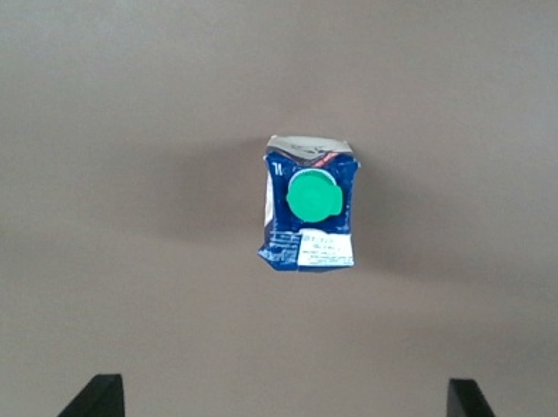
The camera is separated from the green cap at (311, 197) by 34.2 centimeters.
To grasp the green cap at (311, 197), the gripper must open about 3.5 centimeters.
